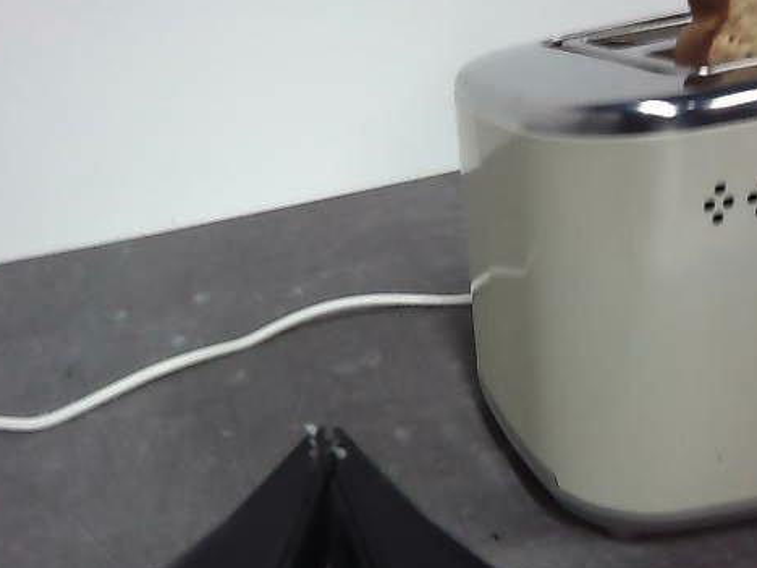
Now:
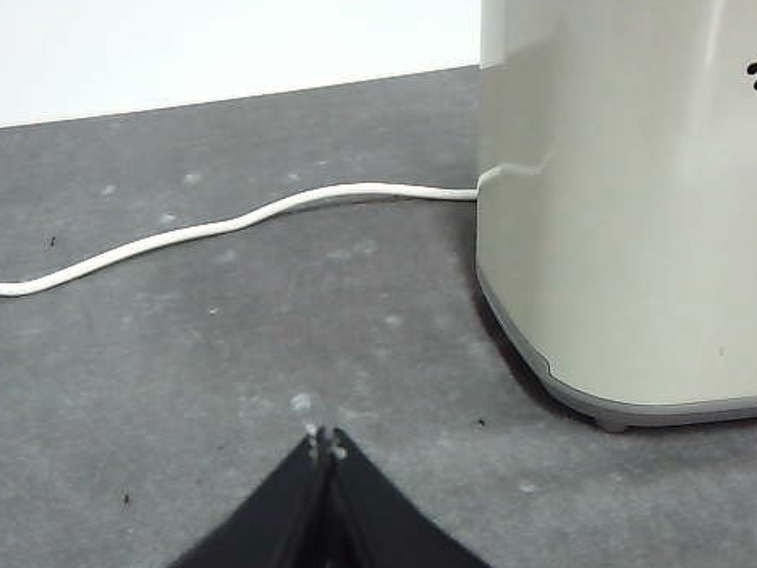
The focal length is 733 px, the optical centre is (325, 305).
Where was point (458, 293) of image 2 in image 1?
[463, 401]
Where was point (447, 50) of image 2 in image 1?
[436, 158]
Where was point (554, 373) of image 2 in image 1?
[559, 481]
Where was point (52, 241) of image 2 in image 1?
[68, 372]
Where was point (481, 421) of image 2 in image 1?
[494, 536]
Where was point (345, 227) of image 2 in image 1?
[350, 340]
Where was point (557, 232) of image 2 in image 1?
[548, 351]
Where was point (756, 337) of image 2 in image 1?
[750, 443]
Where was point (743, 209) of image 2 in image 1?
[718, 326]
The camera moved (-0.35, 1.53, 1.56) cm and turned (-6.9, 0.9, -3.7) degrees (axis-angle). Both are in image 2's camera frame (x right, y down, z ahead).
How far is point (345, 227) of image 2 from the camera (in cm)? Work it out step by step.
Same point in image 1: (350, 340)
Lens distortion: small
Without the rotation = (350, 340) rotated by (6.9, -0.9, 3.7) degrees = (339, 253)
Shift in y = 253 - 227 = 26 px
Pixels from centre = 253 - 305 = -52 px
Depth = (focal length * move down - pixels from centre * move ahead) / shift = (733 * 1.53 - (-52) * 1.56) / 26 = (1121.49 - (-81.12)) / 26 = 1202.61 / 26 = 46.3 cm
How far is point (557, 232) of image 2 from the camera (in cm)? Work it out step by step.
Same point in image 1: (548, 351)
Lens distortion: small
Without the rotation = (548, 351) rotated by (6.9, -0.9, 3.7) degrees = (535, 277)
Shift in y = 277 - 232 = 45 px
Pixels from centre = 277 - 305 = -28 px
Depth = (focal length * move down - pixels from centre * move ahead) / shift = (733 * 1.53 - (-28) * 1.56) / 45 = (1121.49 - (-43.68)) / 45 = 1165.17 / 45 = 25.9 cm
